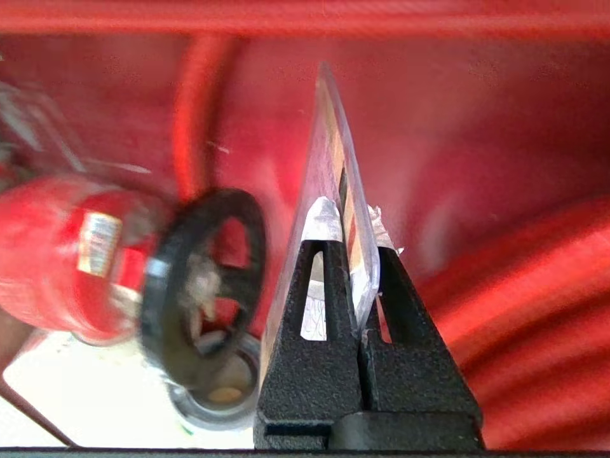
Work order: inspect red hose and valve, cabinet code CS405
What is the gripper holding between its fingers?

A thin, clear, flat piece

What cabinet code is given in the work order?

The cabinet code is CS405.

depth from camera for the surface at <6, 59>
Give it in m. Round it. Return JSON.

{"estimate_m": 0.30}

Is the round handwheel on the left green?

No, it's black

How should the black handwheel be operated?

Grip the rim and turn it

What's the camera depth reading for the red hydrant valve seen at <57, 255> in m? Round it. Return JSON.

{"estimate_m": 0.23}

